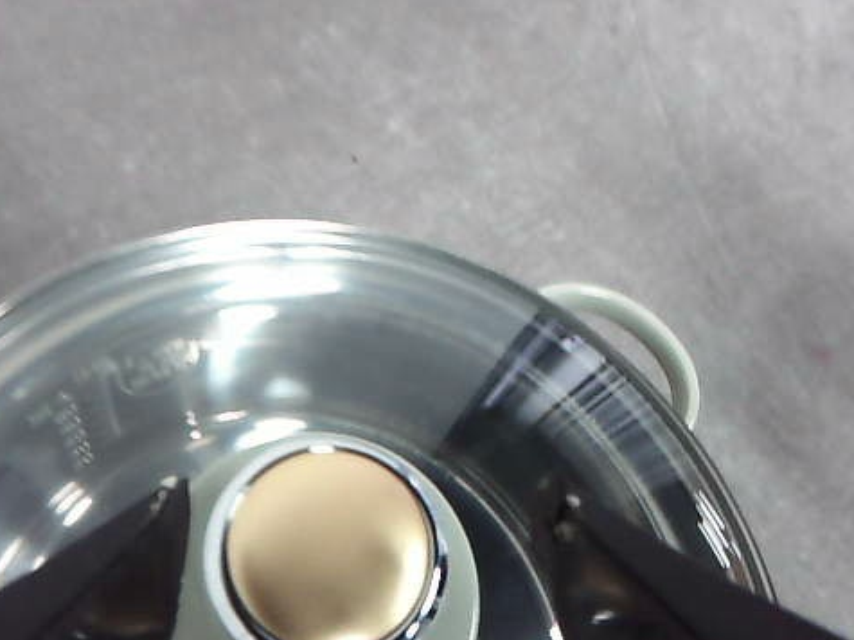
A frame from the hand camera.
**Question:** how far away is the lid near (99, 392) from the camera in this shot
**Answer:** 24.3 cm

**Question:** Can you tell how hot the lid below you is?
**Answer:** No, I can't tell the lid's temperature from this photo.

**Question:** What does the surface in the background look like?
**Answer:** It is a plain, mottled grey surface.

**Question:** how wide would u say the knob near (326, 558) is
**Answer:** 3.8 cm

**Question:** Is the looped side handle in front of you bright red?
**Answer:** No, the looped side handle is pale green, not bright red.

